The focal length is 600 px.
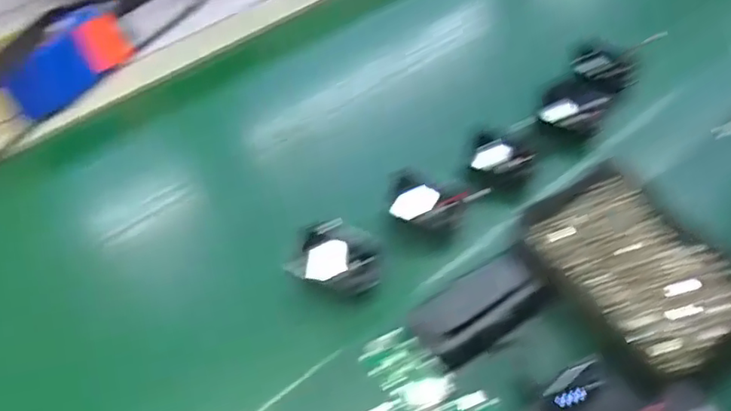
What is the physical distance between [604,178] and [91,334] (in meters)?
0.564

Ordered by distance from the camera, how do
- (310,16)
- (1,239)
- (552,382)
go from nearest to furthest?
1. (552,382)
2. (1,239)
3. (310,16)

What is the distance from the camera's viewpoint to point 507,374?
44.3 cm

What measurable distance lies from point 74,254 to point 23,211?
2.80 inches

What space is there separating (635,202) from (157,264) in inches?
21.43

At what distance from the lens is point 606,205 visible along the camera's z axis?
0.502 metres

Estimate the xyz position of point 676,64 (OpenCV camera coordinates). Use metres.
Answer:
(0.415, -0.189, 0.795)

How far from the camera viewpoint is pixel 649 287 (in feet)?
1.521

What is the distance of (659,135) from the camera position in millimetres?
802

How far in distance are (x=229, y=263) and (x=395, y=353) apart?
391mm

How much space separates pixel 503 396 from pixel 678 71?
1.864 ft

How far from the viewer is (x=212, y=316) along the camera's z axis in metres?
0.753

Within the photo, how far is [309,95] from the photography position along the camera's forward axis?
0.836m

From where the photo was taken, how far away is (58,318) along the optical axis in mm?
658

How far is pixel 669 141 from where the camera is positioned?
0.789m

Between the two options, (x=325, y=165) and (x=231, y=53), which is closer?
(x=231, y=53)

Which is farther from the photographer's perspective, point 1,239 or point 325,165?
point 325,165

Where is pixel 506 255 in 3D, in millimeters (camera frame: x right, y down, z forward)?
(109, 39, 461)

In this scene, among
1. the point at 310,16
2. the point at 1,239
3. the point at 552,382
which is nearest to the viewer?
the point at 552,382

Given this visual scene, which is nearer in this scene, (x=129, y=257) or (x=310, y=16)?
(x=129, y=257)

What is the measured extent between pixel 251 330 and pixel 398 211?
34.7 centimetres

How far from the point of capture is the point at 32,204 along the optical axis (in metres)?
0.650

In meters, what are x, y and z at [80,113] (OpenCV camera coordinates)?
(-0.321, -0.104, 0.670)
